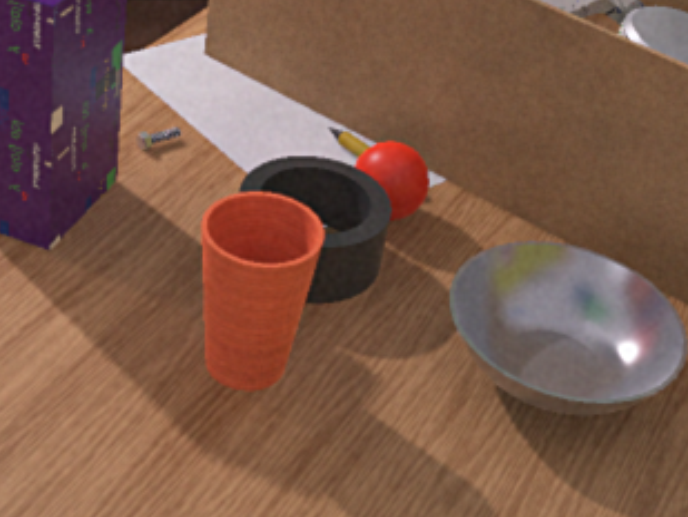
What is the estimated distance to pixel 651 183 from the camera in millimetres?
910

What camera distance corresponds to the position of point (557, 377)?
85.2 cm

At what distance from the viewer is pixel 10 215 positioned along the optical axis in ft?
2.886

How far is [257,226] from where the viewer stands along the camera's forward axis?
0.801 m

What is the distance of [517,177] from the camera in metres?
0.976

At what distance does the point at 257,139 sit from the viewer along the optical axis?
1.026 metres

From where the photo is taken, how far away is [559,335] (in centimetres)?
88.5

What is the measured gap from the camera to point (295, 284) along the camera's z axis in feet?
2.482

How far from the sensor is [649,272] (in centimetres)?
94.5
